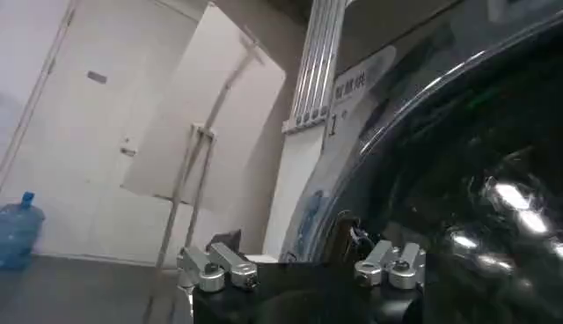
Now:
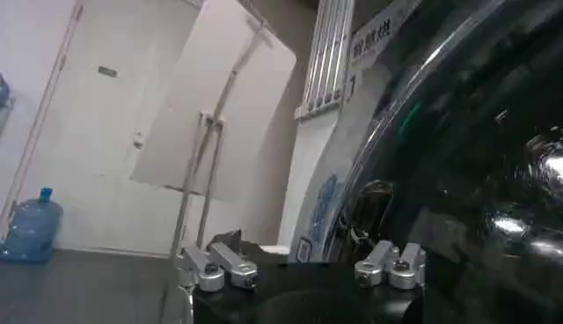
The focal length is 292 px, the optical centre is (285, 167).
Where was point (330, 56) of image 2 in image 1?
[318, 74]
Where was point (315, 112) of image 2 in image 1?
[302, 126]
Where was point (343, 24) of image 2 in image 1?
[331, 44]
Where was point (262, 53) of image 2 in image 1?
[253, 69]
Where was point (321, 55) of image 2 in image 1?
[309, 71]
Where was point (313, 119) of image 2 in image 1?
[300, 132]
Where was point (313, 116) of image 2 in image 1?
[300, 130]
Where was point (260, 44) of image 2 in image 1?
[252, 61]
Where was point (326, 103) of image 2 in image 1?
[313, 118]
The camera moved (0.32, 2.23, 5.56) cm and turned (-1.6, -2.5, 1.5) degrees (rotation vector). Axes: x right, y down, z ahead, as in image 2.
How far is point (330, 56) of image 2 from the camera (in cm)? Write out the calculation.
Match in image 1: (318, 74)
Lens distortion: small
Without the rotation = (318, 74) rotated by (1.6, 2.5, -1.5) degrees = (329, 63)
Parallax in y = 63 − 56 = 7 px, too small to triangulate
Depth by eye ≈ 185.5 cm
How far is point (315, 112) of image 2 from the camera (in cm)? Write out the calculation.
Match in image 1: (302, 126)
Lens distortion: small
Without the rotation = (302, 126) rotated by (1.6, 2.5, -1.5) degrees = (314, 117)
Parallax in y = 117 − 112 = 5 px, too small to triangulate
Depth by eye ≈ 193.8 cm
